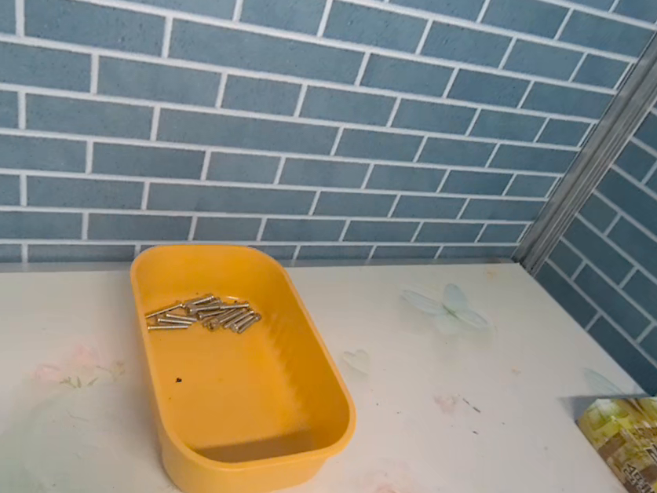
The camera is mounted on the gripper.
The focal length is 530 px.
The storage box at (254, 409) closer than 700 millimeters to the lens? Yes
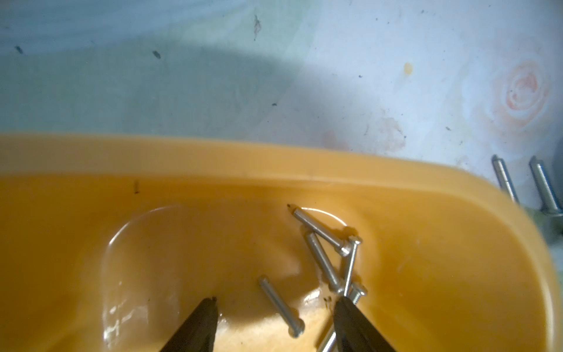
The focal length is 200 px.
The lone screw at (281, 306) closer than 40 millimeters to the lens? No
